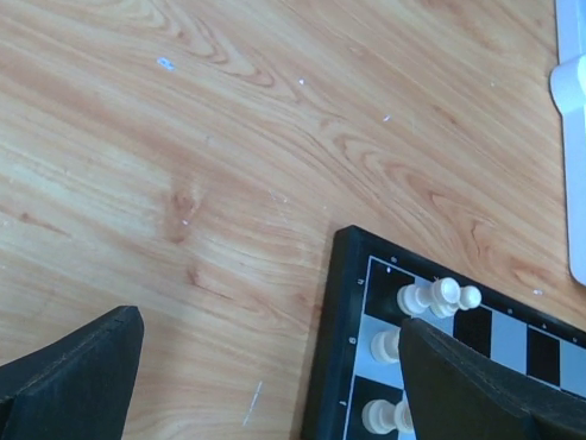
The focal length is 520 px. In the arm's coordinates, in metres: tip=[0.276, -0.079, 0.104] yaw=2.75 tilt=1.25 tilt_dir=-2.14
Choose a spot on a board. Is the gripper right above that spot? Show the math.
Board: at (511, 333)
Spot straight below the gripper: (168, 362)
Offset right in the image: about 0.208 m
Offset up in the image: about 0.033 m
Image right, in the arm's axes = (cos(yaw), sin(yaw)) = (cos(2.75), sin(2.75)) = (-0.924, 0.382)
Image up, in the arm's axes = (-sin(yaw), cos(yaw)) = (-0.382, -0.924)
Move = offset right * image right + offset up * image up = 0.208 * (-0.924, 0.382) + 0.033 * (-0.382, -0.924) = (-0.205, 0.049) m
New position = tip + move = (0.276, -0.079) + (-0.205, 0.049) = (0.071, -0.030) m
Length of the move = sqrt((-0.205)^2 + 0.049^2) = 0.211 m
Lined up (within 0.02 m)? 0.211 >= 0.02, so no
